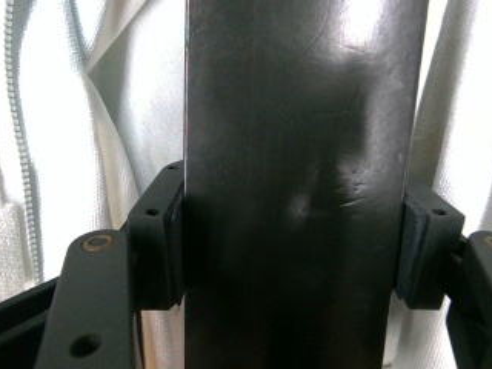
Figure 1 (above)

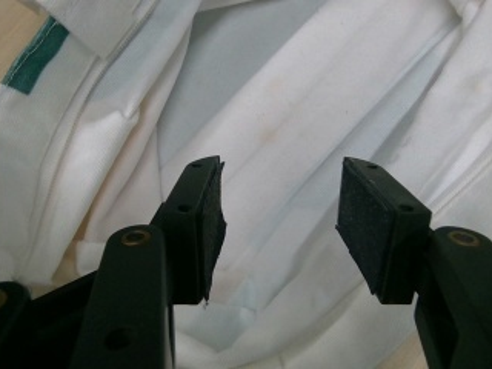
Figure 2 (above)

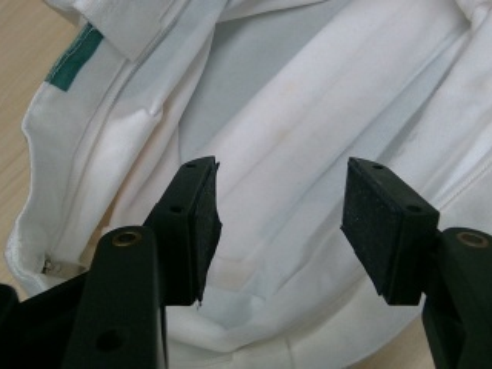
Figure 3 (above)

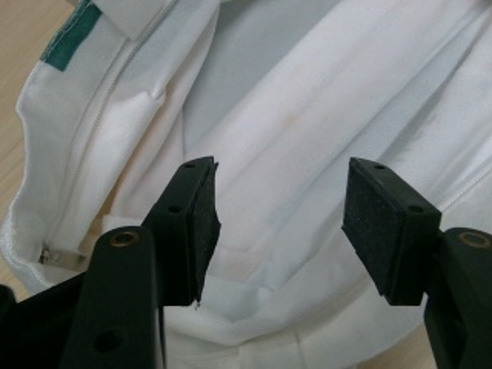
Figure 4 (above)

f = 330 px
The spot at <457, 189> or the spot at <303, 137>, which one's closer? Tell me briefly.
The spot at <457, 189>, I think.
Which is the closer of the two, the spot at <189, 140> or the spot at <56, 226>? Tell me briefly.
Going with the spot at <56, 226>.
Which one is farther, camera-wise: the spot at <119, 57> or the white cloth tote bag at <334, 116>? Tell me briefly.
That would be the white cloth tote bag at <334, 116>.
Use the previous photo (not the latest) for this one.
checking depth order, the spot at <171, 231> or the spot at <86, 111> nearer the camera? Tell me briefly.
The spot at <171, 231>.
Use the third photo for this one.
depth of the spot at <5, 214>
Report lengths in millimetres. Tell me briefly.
254 mm from the camera.
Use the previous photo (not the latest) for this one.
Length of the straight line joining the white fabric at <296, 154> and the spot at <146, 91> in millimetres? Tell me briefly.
Around 91 mm, point to point.
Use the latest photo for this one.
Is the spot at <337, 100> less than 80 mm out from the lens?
nope
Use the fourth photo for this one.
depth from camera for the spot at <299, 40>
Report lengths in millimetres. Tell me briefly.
Maybe 210 mm.
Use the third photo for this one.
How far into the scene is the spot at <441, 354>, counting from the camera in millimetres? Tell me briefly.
68 mm or so.
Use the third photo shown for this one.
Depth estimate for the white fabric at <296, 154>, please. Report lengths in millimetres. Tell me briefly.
I'd say 200 mm.
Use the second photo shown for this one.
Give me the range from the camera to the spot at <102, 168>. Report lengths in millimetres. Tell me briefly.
That's 158 mm.
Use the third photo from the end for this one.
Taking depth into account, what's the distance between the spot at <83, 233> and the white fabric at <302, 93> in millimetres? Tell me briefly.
~139 mm
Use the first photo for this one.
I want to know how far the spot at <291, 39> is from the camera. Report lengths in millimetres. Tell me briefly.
Close to 73 mm.
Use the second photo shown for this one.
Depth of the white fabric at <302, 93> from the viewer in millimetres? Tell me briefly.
Approximately 197 mm.
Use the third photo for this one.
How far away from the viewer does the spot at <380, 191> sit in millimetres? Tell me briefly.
The depth is 86 mm.
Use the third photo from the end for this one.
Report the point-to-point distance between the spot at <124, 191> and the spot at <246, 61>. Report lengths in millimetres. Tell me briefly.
approx 109 mm
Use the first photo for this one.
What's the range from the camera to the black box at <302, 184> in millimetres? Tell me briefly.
Approximately 78 mm.
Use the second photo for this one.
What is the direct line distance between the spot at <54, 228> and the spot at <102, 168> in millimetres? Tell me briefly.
approx 33 mm
